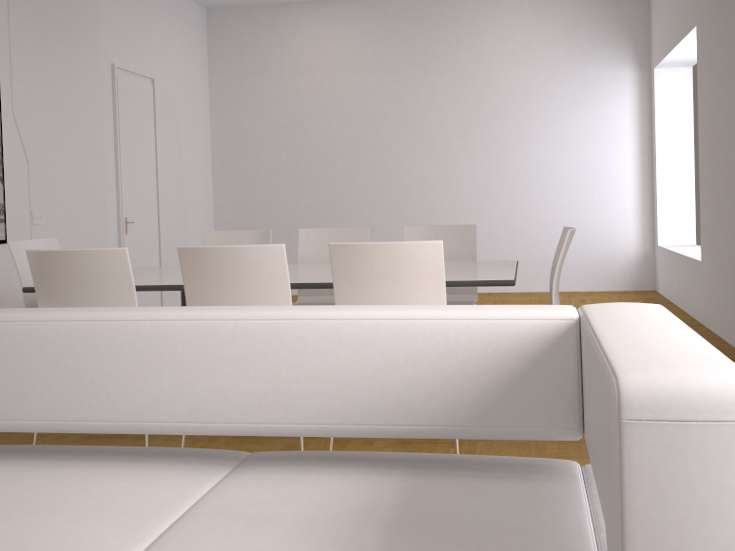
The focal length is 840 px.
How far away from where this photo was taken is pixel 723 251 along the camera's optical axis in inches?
240

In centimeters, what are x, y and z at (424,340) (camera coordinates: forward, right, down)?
(176, 12, 13)

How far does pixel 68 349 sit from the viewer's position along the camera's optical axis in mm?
1910

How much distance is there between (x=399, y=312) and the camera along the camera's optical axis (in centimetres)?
180

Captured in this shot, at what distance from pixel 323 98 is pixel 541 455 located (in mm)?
7074

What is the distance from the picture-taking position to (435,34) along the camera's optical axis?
962 cm

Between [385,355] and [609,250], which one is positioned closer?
[385,355]

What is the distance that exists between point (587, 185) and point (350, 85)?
2986 mm

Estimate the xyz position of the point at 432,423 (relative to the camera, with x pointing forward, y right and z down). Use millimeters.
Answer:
(1745, 133, 302)

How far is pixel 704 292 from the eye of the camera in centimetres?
681

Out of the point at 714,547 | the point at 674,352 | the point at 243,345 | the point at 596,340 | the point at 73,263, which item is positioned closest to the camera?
the point at 714,547

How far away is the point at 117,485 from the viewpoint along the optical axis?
5.75ft

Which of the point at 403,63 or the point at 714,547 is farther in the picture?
the point at 403,63

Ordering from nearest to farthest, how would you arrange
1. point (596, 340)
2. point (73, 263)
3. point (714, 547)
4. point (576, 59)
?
point (714, 547), point (596, 340), point (73, 263), point (576, 59)

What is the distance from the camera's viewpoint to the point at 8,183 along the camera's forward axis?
600 cm

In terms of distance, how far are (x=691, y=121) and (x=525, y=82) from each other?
1.86m

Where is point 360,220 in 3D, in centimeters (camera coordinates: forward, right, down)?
(998, -8, -65)

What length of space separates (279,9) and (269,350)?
28.9 ft

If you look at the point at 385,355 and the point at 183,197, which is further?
the point at 183,197

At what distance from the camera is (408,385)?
176 cm

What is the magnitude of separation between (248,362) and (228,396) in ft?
0.27

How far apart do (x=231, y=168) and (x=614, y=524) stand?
9.47m

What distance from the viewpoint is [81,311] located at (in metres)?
1.96
